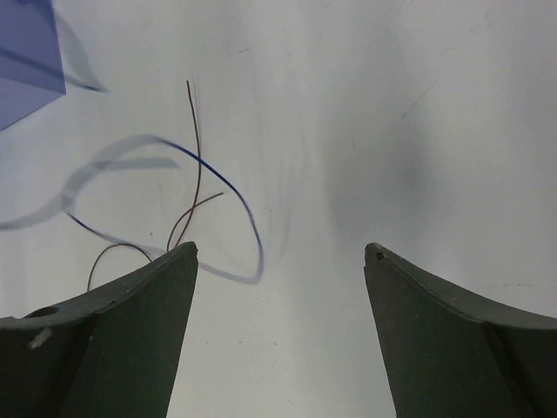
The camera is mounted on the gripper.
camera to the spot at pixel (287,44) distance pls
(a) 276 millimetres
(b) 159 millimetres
(a)
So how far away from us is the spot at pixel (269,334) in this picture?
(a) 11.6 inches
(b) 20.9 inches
(a)
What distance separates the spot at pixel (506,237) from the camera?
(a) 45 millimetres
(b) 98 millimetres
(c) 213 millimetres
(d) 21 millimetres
(c)
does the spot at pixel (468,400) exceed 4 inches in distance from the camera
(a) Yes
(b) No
(b)
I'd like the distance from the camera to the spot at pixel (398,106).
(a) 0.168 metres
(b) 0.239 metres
(b)
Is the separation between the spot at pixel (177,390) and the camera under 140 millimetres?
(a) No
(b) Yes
(a)
